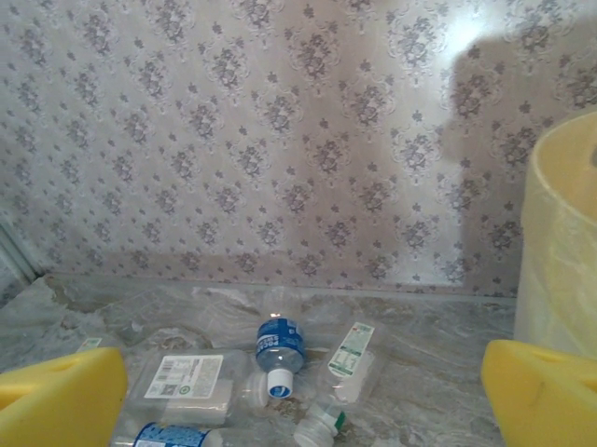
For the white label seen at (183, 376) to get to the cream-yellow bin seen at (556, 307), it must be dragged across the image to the right.
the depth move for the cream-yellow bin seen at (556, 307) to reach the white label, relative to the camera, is farther
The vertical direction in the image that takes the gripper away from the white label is up.
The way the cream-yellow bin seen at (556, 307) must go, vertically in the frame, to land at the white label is down.
